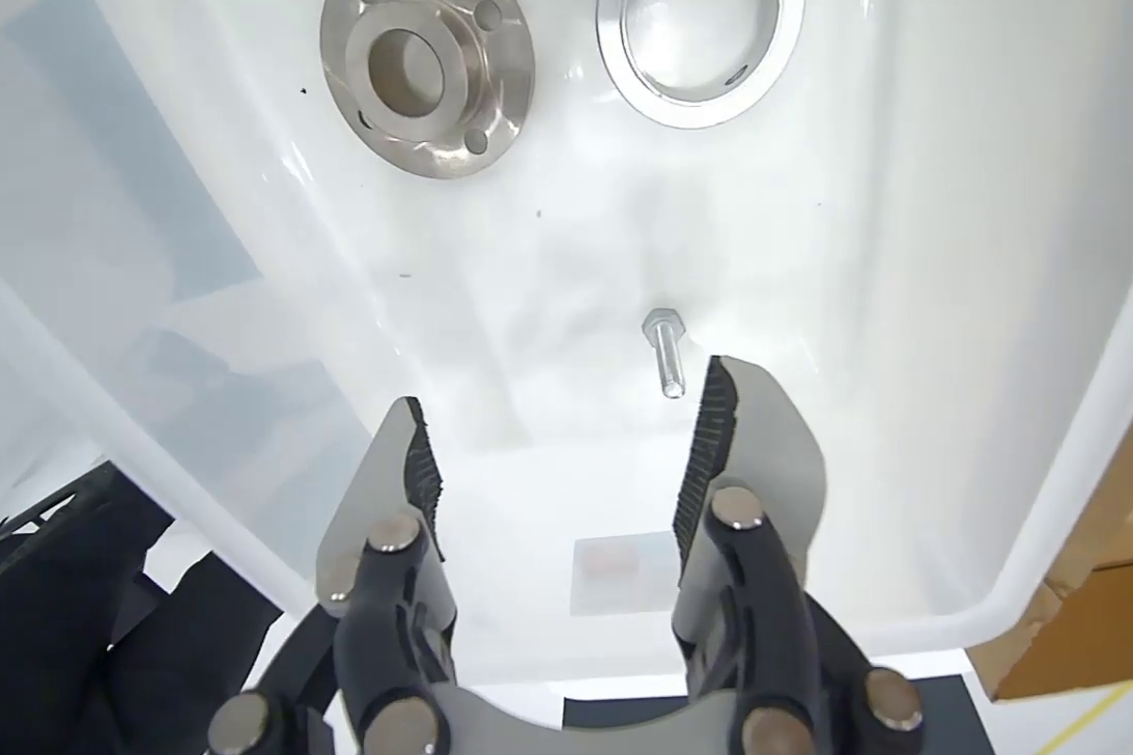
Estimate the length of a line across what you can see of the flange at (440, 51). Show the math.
Physical size ≈ 5.5 cm
Endpoints: (329, 89), (526, 23)
Size in the image = √((526 - 329)² + (89 - 23)²) = 208 px
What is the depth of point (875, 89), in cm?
13.2
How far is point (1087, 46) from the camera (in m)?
0.120
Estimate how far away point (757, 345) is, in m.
0.189
